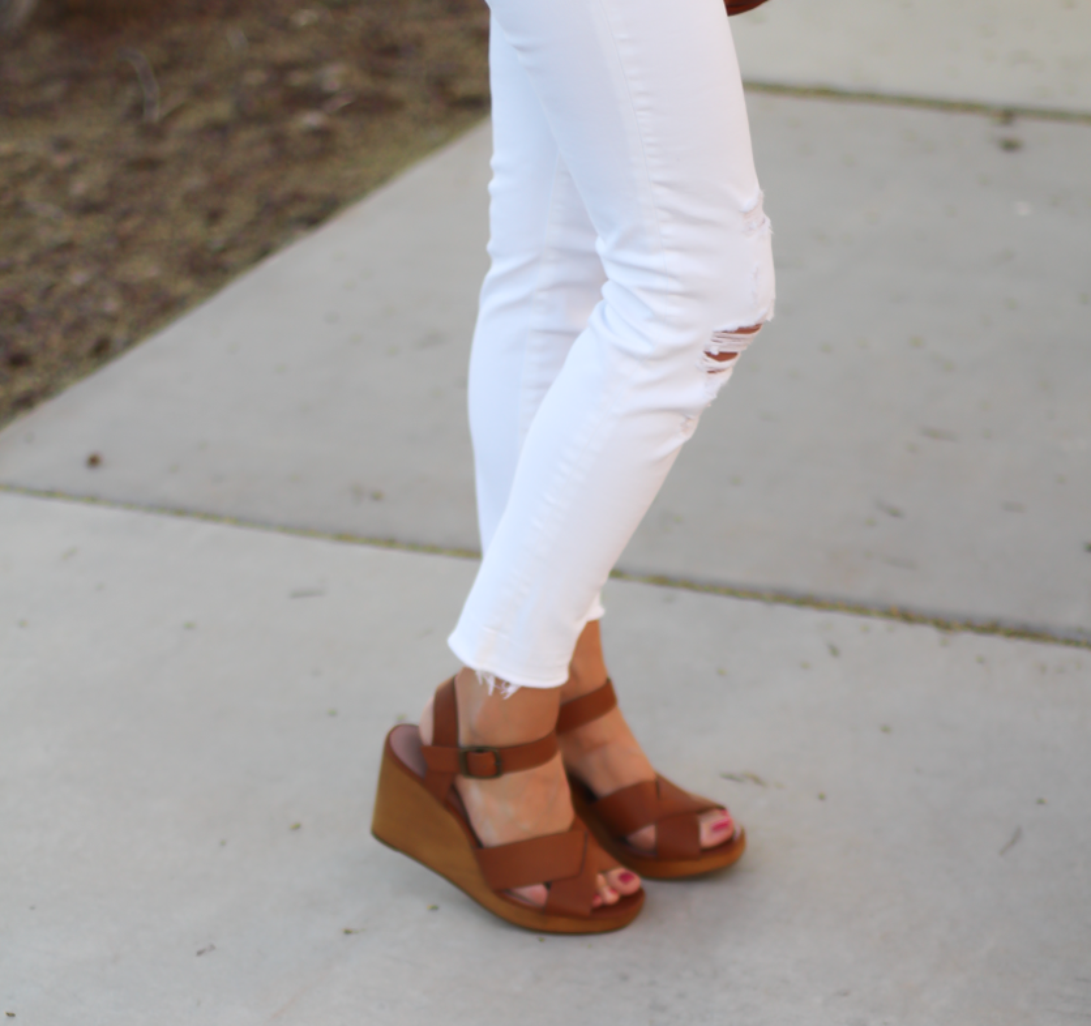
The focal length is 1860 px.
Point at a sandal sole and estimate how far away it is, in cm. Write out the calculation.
Pixel: (457, 856)
Opposite edges: (376, 794), (606, 932)
Size in pixels = √((606 - 376)² + (932 - 794)²) = 268 px
True size ≈ 22.5 cm
Distance from the camera = focal length · true size / size in pixels = 1860 · 22.5 / 268 = 156.2 cm
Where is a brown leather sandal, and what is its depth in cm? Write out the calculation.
Pixel: (456, 843)
Opposite edges: (385, 744), (610, 930)
Size in pixels = √((610 - 385)² + (930 - 744)²) = 292 px
True size ≈ 24.1 cm
Distance from the camera = focal length · true size / size in pixels = 1860 · 24.1 / 292 = 153.5 cm
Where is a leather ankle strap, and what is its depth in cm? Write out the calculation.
Pixel: (473, 755)
Opposite edges: (422, 746), (547, 761)
Size in pixels = √((547 - 422)² + (761 - 746)²) = 126 px
True size ≈ 10.4 cm
Distance from the camera = focal length · true size / size in pixels = 1860 · 10.4 / 126 = 153.5 cm
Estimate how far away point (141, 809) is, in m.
1.677
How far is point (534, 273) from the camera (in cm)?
151.2
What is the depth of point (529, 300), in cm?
152.0
